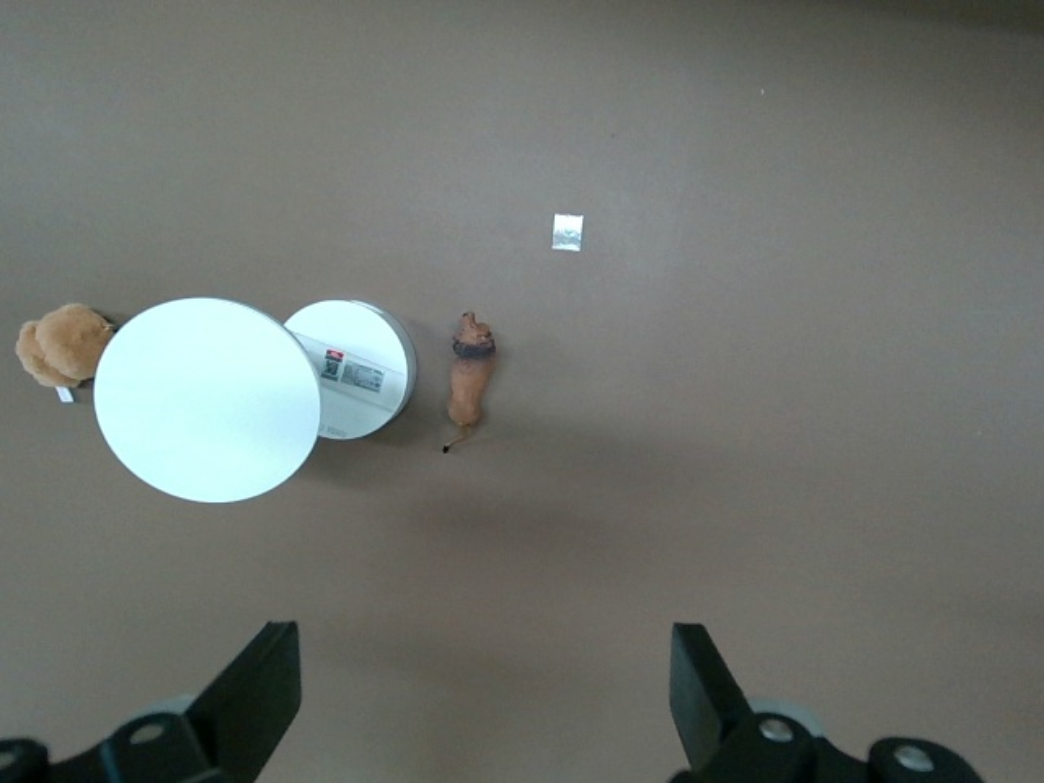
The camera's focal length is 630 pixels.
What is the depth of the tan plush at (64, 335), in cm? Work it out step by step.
Actual span ≈ 7.5 cm
Endpoints: (43, 383), (78, 304)
Span in pixels = √((78 − 43)² + (383 − 304)²) = 86 px
Depth = focal length × actual span / span in pixels = 630 × 7.5 / 86 = 54.9 cm
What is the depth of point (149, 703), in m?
0.617
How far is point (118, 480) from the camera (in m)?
0.582
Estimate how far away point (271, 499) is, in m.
0.581
